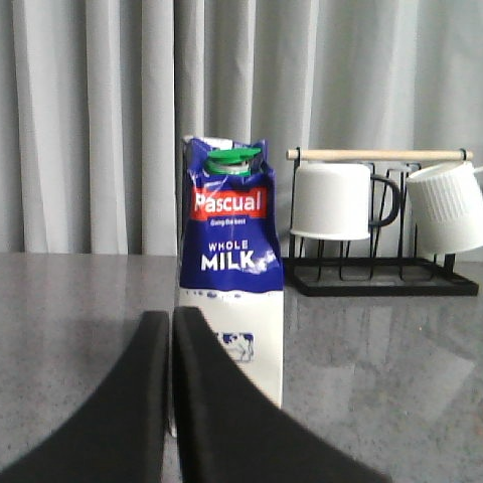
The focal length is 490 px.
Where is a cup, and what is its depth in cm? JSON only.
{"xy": [447, 200], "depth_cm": 60.3}
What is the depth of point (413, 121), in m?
0.780
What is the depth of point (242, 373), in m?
0.084
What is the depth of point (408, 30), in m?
0.744
